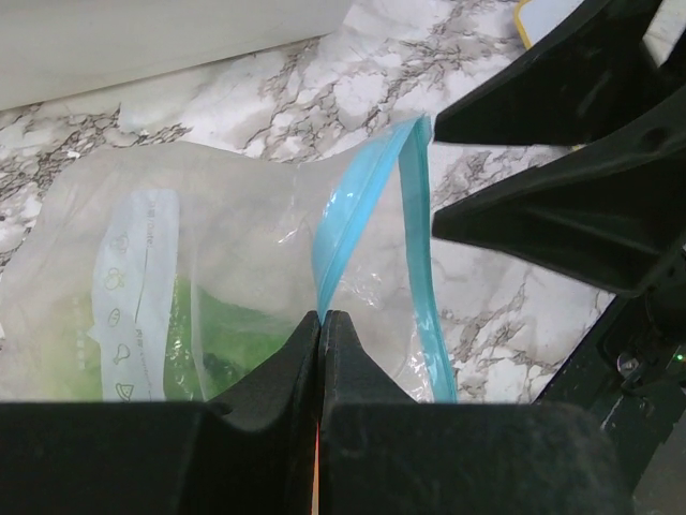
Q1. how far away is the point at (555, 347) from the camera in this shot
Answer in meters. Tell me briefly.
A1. In this image, the depth of the point at (555, 347) is roughly 0.447 meters.

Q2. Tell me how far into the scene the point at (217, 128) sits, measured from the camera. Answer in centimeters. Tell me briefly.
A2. The point at (217, 128) is at a depth of 40.1 centimeters.

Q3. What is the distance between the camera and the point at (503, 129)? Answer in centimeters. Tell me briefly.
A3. Seen from the camera, the point at (503, 129) lies at a depth of 21.8 centimeters.

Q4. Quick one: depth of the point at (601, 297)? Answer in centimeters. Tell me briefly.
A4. Measured from the camera, the point at (601, 297) is 48.6 centimeters away.

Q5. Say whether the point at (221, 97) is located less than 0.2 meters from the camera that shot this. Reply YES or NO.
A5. NO

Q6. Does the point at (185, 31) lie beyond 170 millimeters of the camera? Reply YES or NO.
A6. YES

